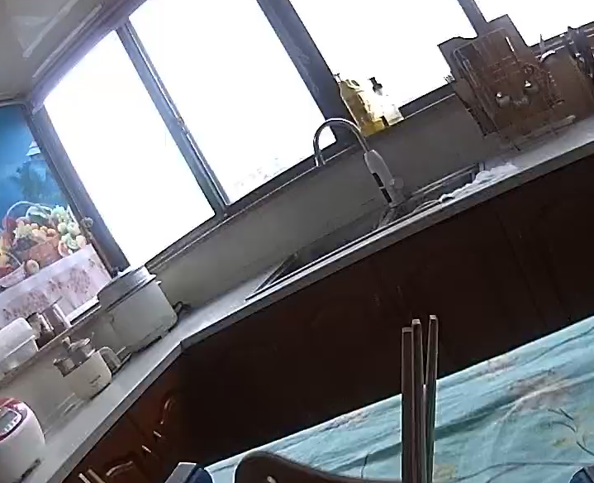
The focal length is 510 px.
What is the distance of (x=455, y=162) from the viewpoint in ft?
5.319

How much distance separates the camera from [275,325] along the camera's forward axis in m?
1.404

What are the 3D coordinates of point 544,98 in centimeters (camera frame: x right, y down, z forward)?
(69.3, -44.2, 132.2)

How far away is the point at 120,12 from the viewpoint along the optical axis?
79.84 inches

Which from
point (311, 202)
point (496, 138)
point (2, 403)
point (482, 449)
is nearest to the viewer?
point (482, 449)

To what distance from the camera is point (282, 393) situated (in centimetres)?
145.4

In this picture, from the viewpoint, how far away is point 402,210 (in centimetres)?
148.7

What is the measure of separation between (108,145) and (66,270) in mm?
590

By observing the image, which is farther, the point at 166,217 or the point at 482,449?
the point at 166,217

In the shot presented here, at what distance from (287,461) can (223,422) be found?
57.30 inches

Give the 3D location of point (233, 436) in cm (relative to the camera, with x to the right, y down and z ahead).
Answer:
(-22.0, 61.6, 155.3)

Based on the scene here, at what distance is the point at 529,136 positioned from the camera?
1381mm

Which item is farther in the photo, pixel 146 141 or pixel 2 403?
pixel 146 141

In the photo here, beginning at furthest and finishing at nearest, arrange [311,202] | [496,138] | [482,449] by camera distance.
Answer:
[311,202] > [496,138] > [482,449]

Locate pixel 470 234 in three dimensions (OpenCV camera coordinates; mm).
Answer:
(404, -23, 1148)

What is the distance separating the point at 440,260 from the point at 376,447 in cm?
75.4

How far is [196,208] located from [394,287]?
1174mm

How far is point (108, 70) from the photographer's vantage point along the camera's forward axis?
2.132 meters

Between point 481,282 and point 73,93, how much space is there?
2.023 metres

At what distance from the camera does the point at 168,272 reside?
2185 millimetres

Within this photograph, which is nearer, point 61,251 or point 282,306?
point 282,306

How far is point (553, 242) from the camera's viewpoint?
108.2 cm

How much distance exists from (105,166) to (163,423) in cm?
135.1
